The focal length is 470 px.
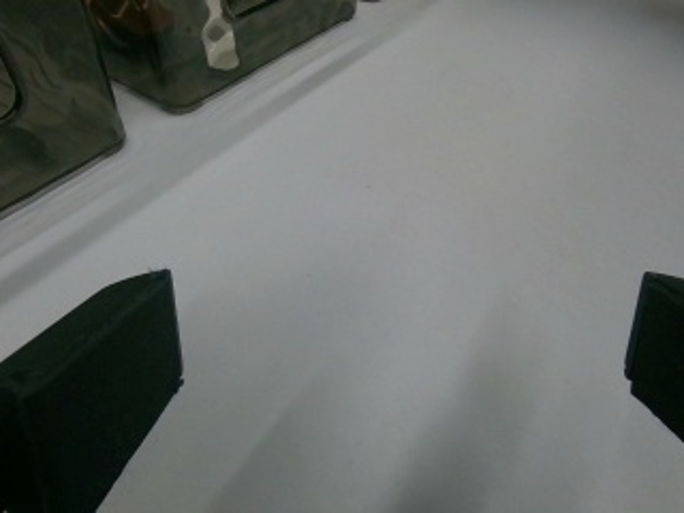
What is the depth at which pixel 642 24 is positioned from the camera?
1.055 feet

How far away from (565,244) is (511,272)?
3.0cm

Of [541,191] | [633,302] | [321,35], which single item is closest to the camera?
[633,302]

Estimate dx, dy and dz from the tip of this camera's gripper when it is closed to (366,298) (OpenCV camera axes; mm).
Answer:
(-6, 6, 43)

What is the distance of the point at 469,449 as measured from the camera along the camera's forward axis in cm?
12.6

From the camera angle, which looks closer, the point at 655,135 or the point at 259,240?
the point at 259,240

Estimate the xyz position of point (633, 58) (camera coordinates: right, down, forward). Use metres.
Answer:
(0.186, -0.126, 0.286)

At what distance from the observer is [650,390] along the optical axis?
0.259 ft

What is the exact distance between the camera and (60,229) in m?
0.165

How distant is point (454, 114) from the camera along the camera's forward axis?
230 mm

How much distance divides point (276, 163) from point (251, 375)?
9.5 centimetres

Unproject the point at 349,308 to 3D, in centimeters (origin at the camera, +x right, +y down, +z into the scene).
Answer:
(0.3, 1.7, 15.3)

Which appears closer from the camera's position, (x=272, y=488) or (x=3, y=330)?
(x=272, y=488)

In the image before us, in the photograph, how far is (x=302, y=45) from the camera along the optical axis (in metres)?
0.260

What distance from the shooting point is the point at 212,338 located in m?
0.142

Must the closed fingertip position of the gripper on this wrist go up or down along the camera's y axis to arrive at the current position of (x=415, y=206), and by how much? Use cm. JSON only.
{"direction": "up", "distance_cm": 2.8}

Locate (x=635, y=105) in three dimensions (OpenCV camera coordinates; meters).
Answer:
(0.164, -0.084, 0.250)

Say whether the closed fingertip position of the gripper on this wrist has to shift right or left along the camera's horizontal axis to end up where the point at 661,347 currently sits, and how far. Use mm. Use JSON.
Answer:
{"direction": "right", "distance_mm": 40}

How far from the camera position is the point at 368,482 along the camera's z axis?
4.70 inches

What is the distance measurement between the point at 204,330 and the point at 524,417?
0.325 feet

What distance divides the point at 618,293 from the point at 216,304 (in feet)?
0.466

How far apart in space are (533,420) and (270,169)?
0.438 ft

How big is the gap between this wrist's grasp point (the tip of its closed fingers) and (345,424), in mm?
44

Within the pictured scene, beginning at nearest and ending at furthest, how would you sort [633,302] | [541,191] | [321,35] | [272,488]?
[272,488], [633,302], [541,191], [321,35]

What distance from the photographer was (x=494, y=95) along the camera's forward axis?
0.803 feet

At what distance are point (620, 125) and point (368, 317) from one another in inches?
7.29

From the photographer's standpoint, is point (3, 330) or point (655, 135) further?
point (655, 135)
